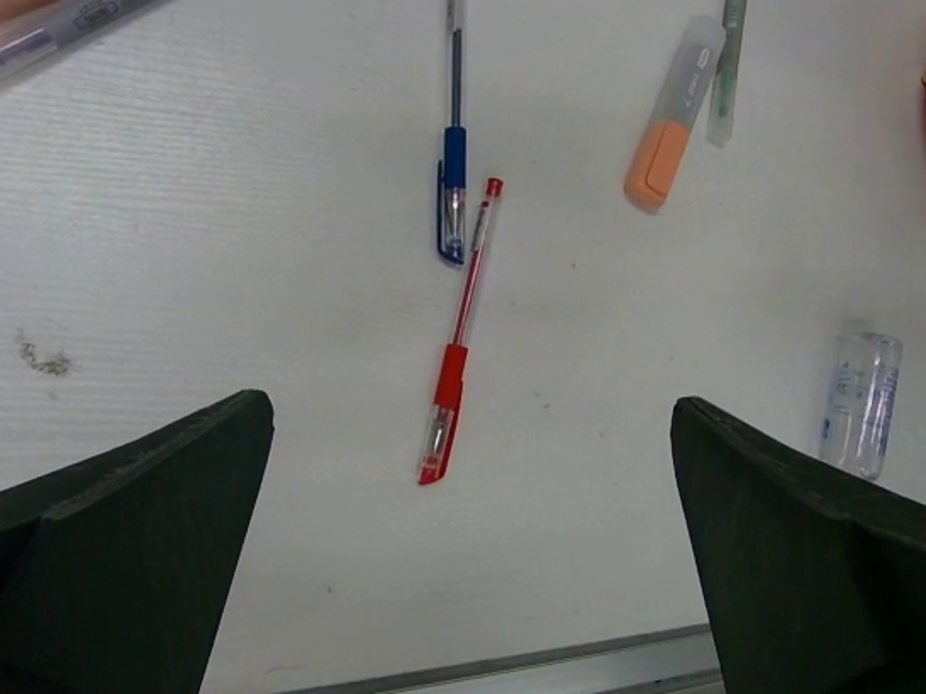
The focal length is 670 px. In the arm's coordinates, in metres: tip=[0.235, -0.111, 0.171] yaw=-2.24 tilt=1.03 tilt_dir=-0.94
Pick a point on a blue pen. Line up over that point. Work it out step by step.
Blue pen: at (455, 141)
Spot straight below the gripper: (333, 398)
Offset right in the image ~ 0.051 m
Offset up in the image ~ 0.121 m
Image right, in the arm's axes = (cos(yaw), sin(yaw)) = (cos(-2.24), sin(-2.24)) = (-0.620, -0.784)
Image up, in the arm's axes = (-sin(yaw), cos(yaw)) = (0.784, -0.620)
Move = offset right * image right + offset up * image up = 0.051 * (-0.620, -0.784) + 0.121 * (0.784, -0.620) = (0.063, -0.115) m
Target = tip + move = (0.235, -0.111) + (0.063, -0.115) = (0.298, -0.226) m
Distance to move = sqrt(0.063**2 + (-0.115)**2) = 0.131 m
Lined up before the move (within 0.02 m)? 0.131 >= 0.02, so no
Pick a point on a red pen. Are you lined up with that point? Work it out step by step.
Red pen: at (451, 375)
Spot straight below the gripper: (333, 398)
Offset right in the image ~ 0.053 m
Offset up in the image ~ 0.011 m
Image right, in the arm's axes = (cos(yaw), sin(yaw)) = (cos(-2.24), sin(-2.24)) = (-0.620, -0.784)
Image up, in the arm's axes = (-sin(yaw), cos(yaw)) = (0.784, -0.620)
Move = offset right * image right + offset up * image up = 0.053 * (-0.620, -0.784) + 0.011 * (0.784, -0.620) = (-0.024, -0.048) m
Target = tip + move = (0.235, -0.111) + (-0.024, -0.048) = (0.211, -0.159) m
Distance to move = sqrt((-0.024)**2 + (-0.048)**2) = 0.054 m
Lined up (within 0.02 m)? 0.054 >= 0.02, so no
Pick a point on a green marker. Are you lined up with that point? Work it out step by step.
Green marker: at (723, 107)
Spot straight below the gripper: (333, 398)
Offset right in the image ~ 0.218 m
Offset up in the image ~ 0.169 m
Image right, in the arm's axes = (cos(yaw), sin(yaw)) = (cos(-2.24), sin(-2.24)) = (-0.620, -0.784)
Image up, in the arm's axes = (-sin(yaw), cos(yaw)) = (0.784, -0.620)
Move = offset right * image right + offset up * image up = 0.218 * (-0.620, -0.784) + 0.169 * (0.784, -0.620) = (-0.003, -0.276) m
Target = tip + move = (0.235, -0.111) + (-0.003, -0.276) = (0.232, -0.387) m
Distance to move = sqrt((-0.003)**2 + (-0.276)**2) = 0.276 m
Lined up (within 0.02 m)? 0.276 >= 0.02, so no
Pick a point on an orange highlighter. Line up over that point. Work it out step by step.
Orange highlighter: at (655, 167)
Spot straight below the gripper: (333, 398)
Offset right in the image ~ 0.160 m
Offset up in the image ~ 0.122 m
Image right, in the arm's axes = (cos(yaw), sin(yaw)) = (cos(-2.24), sin(-2.24)) = (-0.620, -0.784)
Image up, in the arm's axes = (-sin(yaw), cos(yaw)) = (0.784, -0.620)
Move = offset right * image right + offset up * image up = 0.160 * (-0.620, -0.784) + 0.122 * (0.784, -0.620) = (-0.004, -0.201) m
Target = tip + move = (0.235, -0.111) + (-0.004, -0.201) = (0.231, -0.312) m
Distance to move = sqrt((-0.004)**2 + (-0.201)**2) = 0.201 m
Lined up before the move (within 0.02 m)? 0.201 >= 0.02, so no
